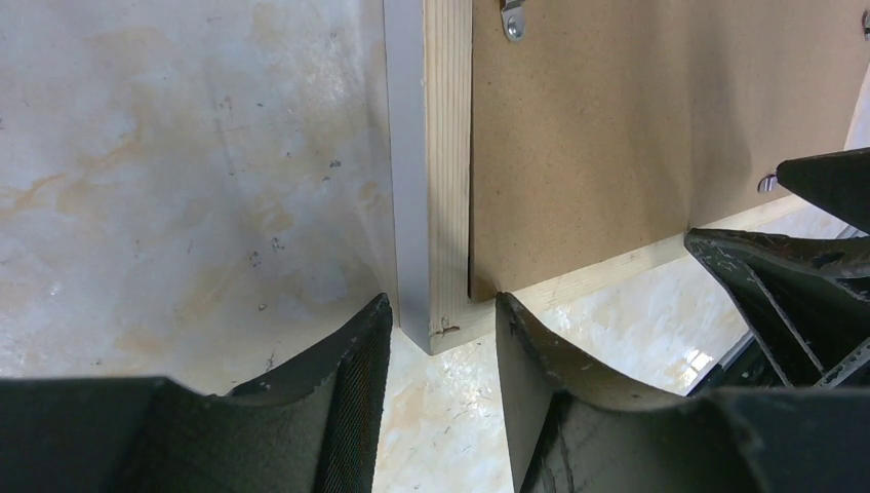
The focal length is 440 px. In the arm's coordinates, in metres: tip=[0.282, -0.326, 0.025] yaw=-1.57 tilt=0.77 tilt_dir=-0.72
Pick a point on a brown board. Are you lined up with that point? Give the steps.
Brown board: at (650, 102)
Going straight down, the gripper lands at: (442, 304)
Error right in the picture ≈ 0.089 m
Error up in the picture ≈ 0.065 m
Picture right, in the arm's axes = (cos(yaw), sin(yaw)) = (cos(-1.57), sin(-1.57)) = (0.001, -1.000)
Picture up, in the arm's axes = (-sin(yaw), cos(yaw)) = (1.000, 0.001)
Move = error right × picture right + error up × picture up = 0.089 × (0.001, -1.000) + 0.065 × (1.000, 0.001) = (0.065, -0.089) m
Goal = tip + move = (0.282, -0.326) + (0.065, -0.089) = (0.347, -0.415) m
Distance to move = √(0.065² + (-0.089)²) = 0.110 m
Lined up (within 0.02 m)? 0.110 ≥ 0.02, so no
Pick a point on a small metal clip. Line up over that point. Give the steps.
Small metal clip: at (512, 26)
Going straight down, the gripper lands at: (442, 304)
Error right in the picture ≈ 0.018 m
Error up in the picture ≈ 0.085 m
Picture right, in the arm's axes = (cos(yaw), sin(yaw)) = (cos(-1.57), sin(-1.57)) = (0.001, -1.000)
Picture up, in the arm's axes = (-sin(yaw), cos(yaw)) = (1.000, 0.001)
Move = error right × picture right + error up × picture up = 0.018 × (0.001, -1.000) + 0.085 × (1.000, 0.001) = (0.085, -0.018) m
Goal = tip + move = (0.282, -0.326) + (0.085, -0.018) = (0.367, -0.344) m
Distance to move = √(0.085² + (-0.018)²) = 0.087 m
Lined up before the move (within 0.02 m)? 0.087 ≥ 0.02, so no
